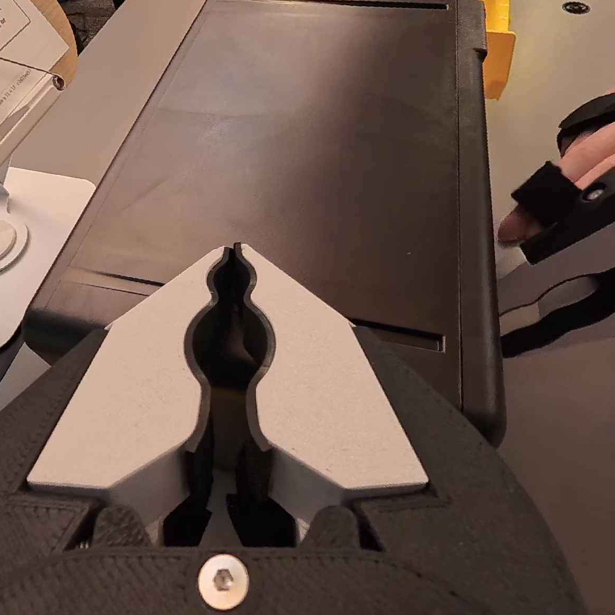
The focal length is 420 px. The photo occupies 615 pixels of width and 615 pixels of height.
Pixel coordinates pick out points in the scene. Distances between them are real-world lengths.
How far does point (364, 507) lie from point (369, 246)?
107 millimetres

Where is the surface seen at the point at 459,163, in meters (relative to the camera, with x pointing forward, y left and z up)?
(0.184, -0.060, 0.060)

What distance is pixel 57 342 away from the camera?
139 mm

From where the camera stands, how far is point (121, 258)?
149 mm

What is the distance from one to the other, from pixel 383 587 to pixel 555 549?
0.027 meters

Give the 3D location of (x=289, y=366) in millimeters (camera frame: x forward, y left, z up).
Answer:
(87, 4, -12)

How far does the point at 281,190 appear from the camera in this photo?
170 mm

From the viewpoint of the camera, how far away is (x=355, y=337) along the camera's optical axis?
9.7 cm

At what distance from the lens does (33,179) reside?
44.3 cm

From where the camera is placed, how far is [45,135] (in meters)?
0.486

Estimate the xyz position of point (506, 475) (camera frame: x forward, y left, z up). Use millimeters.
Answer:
(74, -30, -26)

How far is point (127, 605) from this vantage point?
0.154 feet

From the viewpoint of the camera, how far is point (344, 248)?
15.7 cm

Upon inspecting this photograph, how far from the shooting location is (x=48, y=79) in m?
0.314
